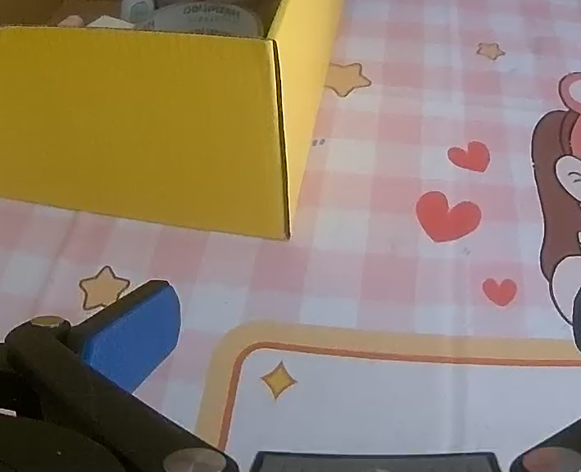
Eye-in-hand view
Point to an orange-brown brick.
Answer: There isn't an orange-brown brick in this view.
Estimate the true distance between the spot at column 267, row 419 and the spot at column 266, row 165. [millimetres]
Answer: 108 mm.
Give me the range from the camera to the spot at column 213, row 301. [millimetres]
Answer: 286 mm.
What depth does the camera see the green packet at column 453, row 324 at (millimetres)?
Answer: I can't tell, because I don't see any green packet.
